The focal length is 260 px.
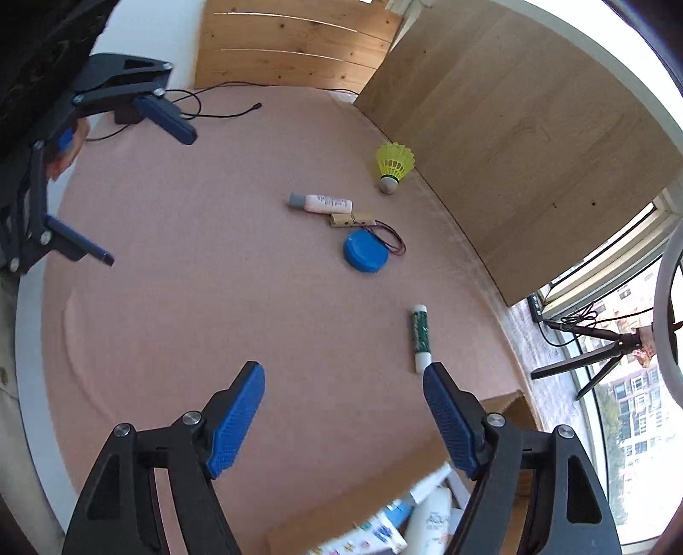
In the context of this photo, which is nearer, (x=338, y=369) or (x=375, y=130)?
(x=338, y=369)

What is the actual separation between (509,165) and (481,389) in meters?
0.319

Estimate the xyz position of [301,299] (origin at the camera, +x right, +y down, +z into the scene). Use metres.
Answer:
(-0.038, 0.003, 0.240)

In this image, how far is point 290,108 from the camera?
1.329ft

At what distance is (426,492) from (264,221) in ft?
0.968

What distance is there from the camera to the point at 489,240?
0.356 m

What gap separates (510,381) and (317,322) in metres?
0.264

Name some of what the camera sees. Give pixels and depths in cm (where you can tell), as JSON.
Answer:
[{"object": "box", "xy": [364, 514], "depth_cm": 12.7}, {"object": "black cable", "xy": [257, 106]}]

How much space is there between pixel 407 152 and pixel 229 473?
0.438 metres

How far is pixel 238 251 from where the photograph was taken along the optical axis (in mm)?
240

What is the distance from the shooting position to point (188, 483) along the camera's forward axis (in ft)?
0.146

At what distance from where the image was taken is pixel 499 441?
58 mm

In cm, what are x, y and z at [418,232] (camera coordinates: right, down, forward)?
(10.3, -8.7, 34.3)

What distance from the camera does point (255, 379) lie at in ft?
0.334

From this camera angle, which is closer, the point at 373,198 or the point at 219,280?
the point at 219,280

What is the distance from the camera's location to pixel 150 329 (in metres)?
0.178

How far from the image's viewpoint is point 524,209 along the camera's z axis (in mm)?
300

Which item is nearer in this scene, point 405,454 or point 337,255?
point 405,454
